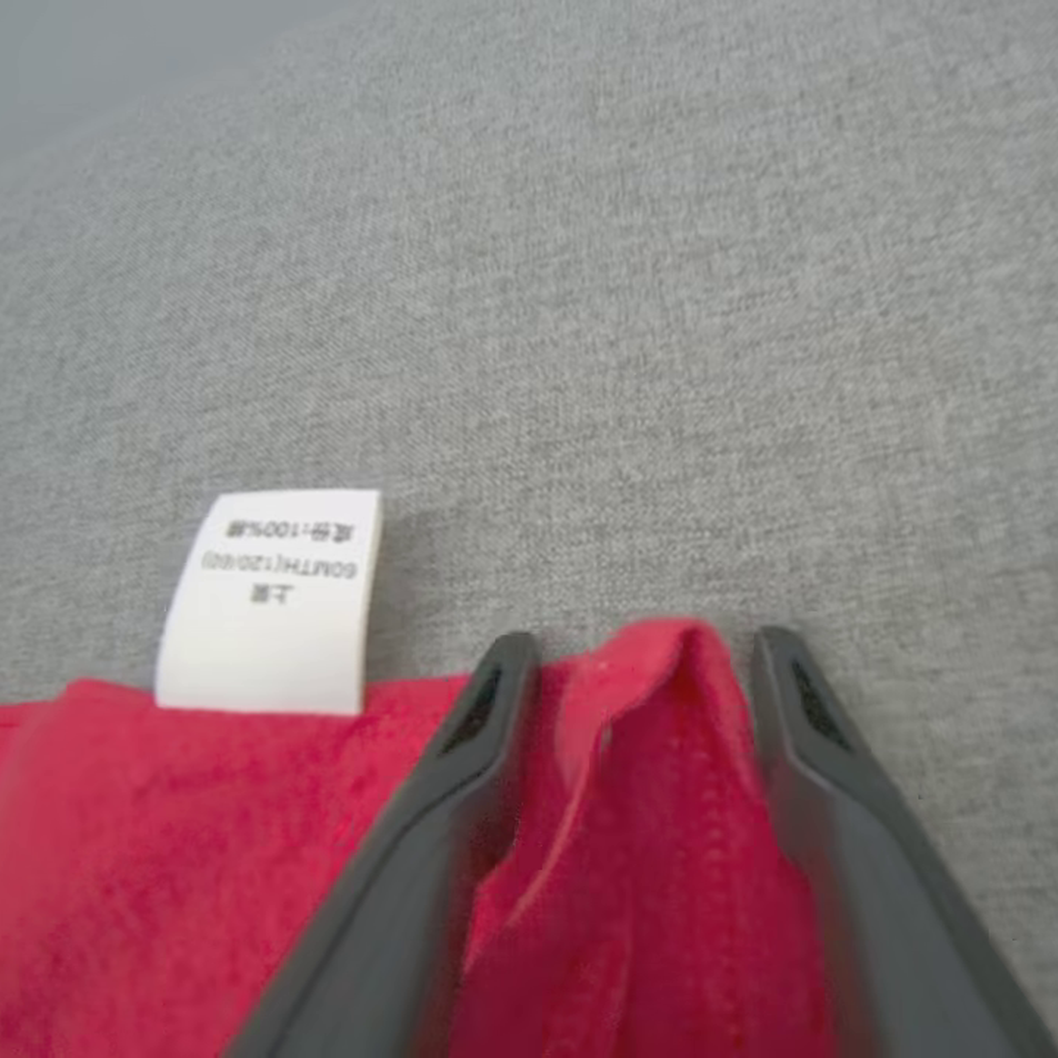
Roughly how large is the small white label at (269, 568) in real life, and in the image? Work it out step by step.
True size ~ 3.2 cm
Edge pixels: (262, 712), (274, 490)
Apparent size = sqrt((274 - 262)**2 + (712 - 490)**2) = 222 px
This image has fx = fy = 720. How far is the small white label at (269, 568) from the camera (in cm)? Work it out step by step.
Depth = focal length * true size / apparent size = 720 * 3.2 / 222 = 10.4 cm
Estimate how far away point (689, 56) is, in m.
0.136
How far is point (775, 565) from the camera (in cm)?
9.6
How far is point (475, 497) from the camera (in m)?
0.113
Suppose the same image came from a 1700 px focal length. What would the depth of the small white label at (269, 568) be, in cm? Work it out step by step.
Depth = focal length * true size / apparent size = 1700 * 3.2 / 222 = 24.5 cm
